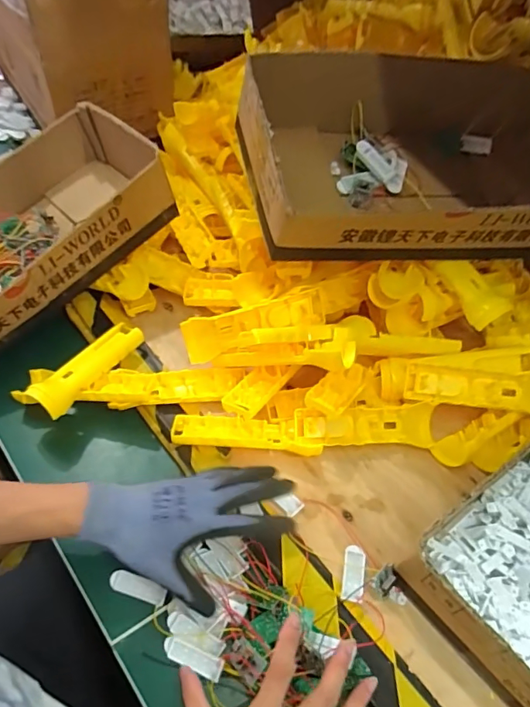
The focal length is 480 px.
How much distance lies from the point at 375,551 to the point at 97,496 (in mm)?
277

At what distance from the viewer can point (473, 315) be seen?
0.59m

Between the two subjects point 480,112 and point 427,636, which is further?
point 480,112

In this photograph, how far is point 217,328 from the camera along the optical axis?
0.57 meters

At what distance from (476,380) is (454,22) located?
502mm

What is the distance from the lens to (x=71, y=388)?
52.4cm

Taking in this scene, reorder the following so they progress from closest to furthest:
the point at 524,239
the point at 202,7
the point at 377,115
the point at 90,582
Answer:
the point at 90,582 < the point at 524,239 < the point at 377,115 < the point at 202,7

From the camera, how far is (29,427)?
0.54 meters

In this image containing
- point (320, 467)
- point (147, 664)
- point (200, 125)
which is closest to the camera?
point (147, 664)

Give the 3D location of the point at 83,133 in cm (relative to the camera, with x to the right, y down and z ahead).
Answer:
(-26.4, -28.5, 74.6)

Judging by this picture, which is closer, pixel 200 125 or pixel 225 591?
pixel 225 591

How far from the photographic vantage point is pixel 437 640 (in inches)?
15.83

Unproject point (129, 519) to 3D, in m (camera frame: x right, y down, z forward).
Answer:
(-0.122, 0.152, 0.389)

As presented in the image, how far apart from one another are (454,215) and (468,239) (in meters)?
0.05

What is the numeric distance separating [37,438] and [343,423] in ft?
1.17

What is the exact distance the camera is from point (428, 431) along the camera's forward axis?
55.8cm

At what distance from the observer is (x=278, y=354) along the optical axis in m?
0.53

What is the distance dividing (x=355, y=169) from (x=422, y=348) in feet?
0.77

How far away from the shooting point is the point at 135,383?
55.3 cm

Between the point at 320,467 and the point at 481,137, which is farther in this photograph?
the point at 481,137

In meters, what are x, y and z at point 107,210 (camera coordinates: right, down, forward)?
(-0.189, -0.149, 0.595)

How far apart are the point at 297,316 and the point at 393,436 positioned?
17.6cm

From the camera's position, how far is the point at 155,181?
625 millimetres
